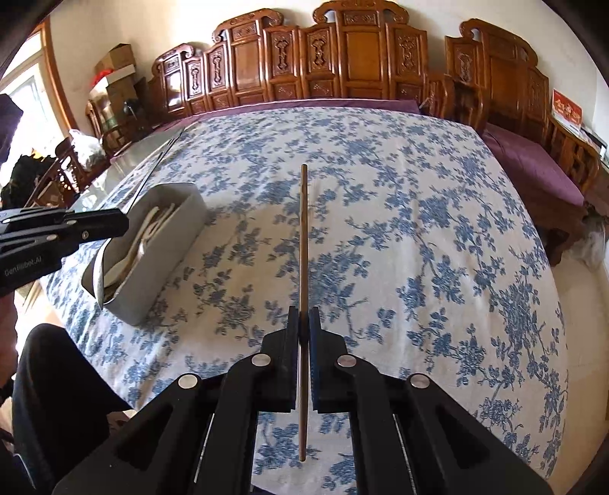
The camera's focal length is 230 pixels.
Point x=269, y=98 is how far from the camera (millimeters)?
1184 mm

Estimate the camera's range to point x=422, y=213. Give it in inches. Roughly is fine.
11 in

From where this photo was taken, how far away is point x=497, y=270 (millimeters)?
205 mm

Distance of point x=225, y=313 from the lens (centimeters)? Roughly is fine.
22 cm

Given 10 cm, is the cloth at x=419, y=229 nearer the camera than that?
nope

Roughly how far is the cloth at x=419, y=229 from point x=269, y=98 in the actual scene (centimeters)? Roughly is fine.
136 cm

